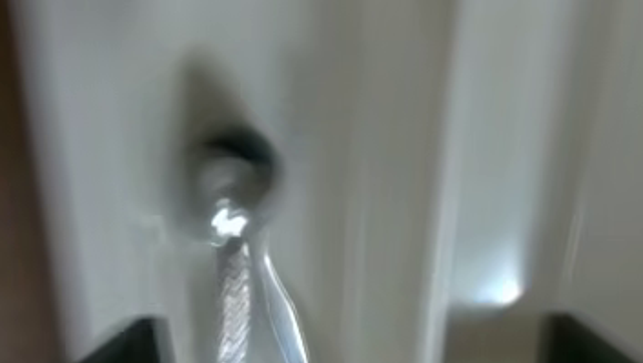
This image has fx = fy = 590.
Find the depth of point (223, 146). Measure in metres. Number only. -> 0.193
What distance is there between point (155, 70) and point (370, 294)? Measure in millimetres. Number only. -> 111
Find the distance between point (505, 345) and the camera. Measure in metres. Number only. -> 0.242
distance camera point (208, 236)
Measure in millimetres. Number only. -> 206
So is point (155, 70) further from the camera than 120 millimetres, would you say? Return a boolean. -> true
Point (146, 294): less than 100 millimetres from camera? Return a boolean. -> false
